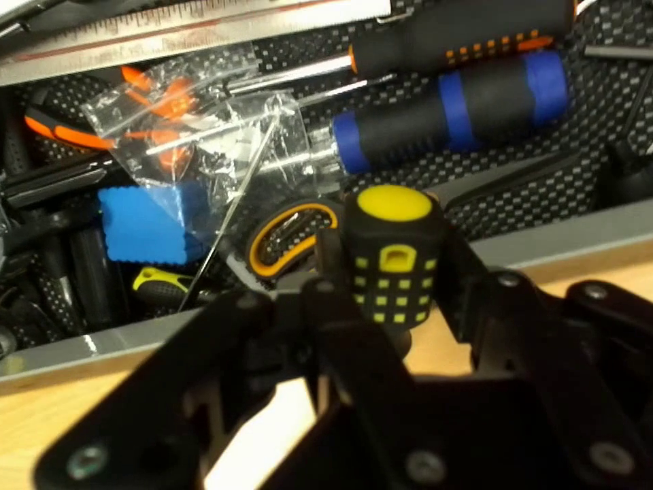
Need depth of the blue-banded handle at column 486, row 103 from the camera. -> approximately 24.3 cm
Before I go further, how long is the blue-banded handle at column 486, row 103? -> approximately 11.4 cm
will need to grip the blue-banded handle at column 486, row 103, how wide is it -> approximately 3.9 cm
